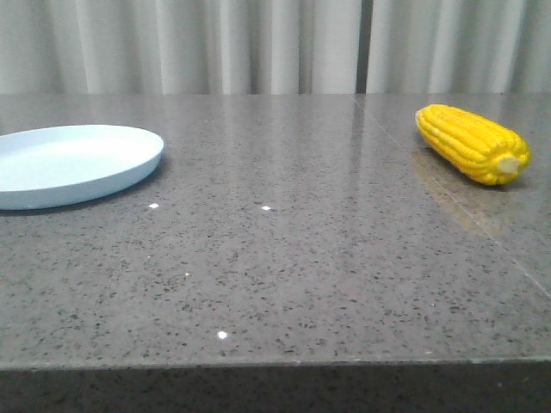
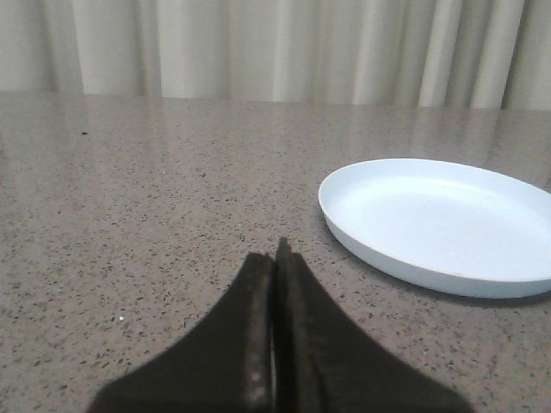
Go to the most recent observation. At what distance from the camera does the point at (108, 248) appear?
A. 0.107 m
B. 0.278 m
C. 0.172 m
B. 0.278 m

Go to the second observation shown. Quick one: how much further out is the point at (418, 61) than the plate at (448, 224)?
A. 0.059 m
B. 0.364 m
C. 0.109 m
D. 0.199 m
B. 0.364 m

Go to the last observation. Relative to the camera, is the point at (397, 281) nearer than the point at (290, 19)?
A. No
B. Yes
B. Yes

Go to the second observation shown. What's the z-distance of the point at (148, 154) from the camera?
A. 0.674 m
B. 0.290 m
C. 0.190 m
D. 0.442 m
D. 0.442 m

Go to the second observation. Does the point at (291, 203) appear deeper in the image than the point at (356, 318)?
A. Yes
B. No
A. Yes

